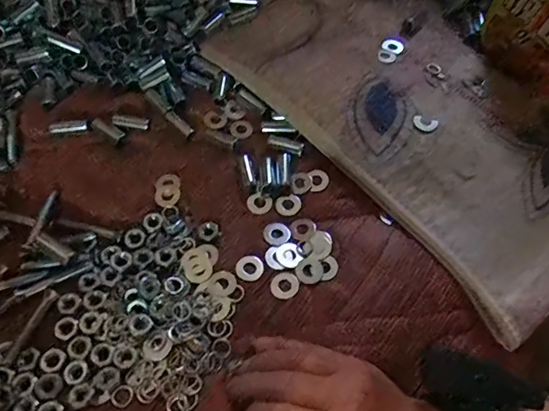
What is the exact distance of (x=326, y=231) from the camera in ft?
1.260

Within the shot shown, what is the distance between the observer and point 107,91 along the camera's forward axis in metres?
0.447

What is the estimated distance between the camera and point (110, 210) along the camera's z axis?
39.3cm

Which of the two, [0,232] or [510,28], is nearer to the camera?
[0,232]

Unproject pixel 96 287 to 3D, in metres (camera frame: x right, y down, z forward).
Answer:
(-0.135, 0.062, 0.361)

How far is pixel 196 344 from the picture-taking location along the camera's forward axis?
333 millimetres

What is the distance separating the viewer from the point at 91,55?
1.494ft

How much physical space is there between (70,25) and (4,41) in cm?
6.3

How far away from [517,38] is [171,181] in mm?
348

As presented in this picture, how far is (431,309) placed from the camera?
1.190ft

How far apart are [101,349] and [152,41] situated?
0.942ft

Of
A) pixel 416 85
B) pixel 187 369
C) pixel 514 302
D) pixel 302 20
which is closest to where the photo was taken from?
pixel 187 369

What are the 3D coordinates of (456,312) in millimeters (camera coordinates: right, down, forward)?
(140, 82, 365)

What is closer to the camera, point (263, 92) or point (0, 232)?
point (0, 232)

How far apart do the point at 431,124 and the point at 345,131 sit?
75 mm

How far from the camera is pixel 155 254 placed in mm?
370

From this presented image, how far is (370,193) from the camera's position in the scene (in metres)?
0.396

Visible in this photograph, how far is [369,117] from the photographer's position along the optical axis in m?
0.414

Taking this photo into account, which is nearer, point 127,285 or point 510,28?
point 127,285

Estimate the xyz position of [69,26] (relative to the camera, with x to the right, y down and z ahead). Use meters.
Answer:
(-0.198, -0.173, 0.459)

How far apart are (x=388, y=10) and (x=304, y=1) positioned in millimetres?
90

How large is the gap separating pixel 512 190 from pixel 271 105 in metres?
0.219

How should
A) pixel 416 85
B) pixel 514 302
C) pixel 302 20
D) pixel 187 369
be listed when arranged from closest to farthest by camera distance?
1. pixel 187 369
2. pixel 514 302
3. pixel 416 85
4. pixel 302 20
